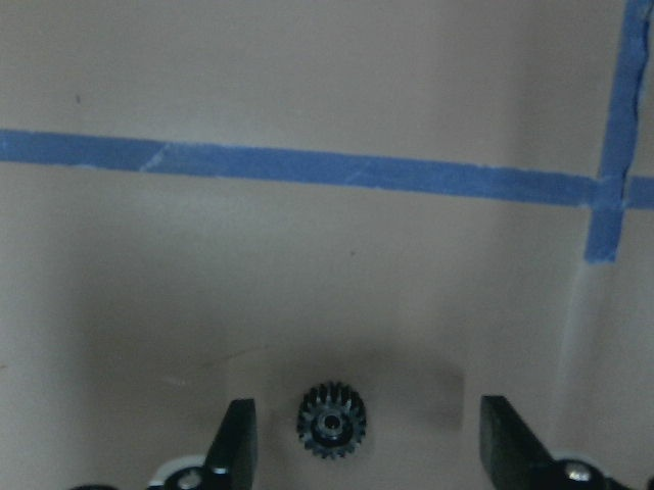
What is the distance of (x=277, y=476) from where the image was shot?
0.162 metres

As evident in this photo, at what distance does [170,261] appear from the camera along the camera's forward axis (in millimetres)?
151

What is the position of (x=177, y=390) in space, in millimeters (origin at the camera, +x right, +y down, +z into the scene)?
(-51, 48, 158)

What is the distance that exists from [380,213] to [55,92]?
106 mm

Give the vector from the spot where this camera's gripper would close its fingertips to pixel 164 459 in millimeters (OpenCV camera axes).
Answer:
(-69, 15, 2)

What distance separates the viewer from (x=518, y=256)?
0.485ft

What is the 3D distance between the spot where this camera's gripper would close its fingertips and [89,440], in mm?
95

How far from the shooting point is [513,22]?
0.138 meters

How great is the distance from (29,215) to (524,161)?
15.5cm

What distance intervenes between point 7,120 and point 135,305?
69 mm

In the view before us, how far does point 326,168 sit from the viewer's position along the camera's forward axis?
0.145 metres

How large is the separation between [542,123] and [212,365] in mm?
128

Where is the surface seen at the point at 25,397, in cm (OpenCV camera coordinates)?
(-10.3, 5.1, 16.0)

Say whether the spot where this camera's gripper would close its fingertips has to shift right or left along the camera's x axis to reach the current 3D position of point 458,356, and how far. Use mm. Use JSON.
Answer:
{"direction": "right", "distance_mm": 29}

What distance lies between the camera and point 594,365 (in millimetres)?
153

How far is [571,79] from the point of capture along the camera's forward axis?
0.458 ft

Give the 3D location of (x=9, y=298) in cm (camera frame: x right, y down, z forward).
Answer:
(-10.5, 1.7, 15.4)

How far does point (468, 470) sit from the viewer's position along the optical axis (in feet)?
0.523

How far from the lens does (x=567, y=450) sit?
15.7 cm

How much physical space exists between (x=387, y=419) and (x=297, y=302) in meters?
0.049

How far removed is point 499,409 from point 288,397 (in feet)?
0.216

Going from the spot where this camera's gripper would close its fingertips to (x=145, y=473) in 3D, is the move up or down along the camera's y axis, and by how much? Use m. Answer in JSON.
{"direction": "down", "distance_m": 0.020}
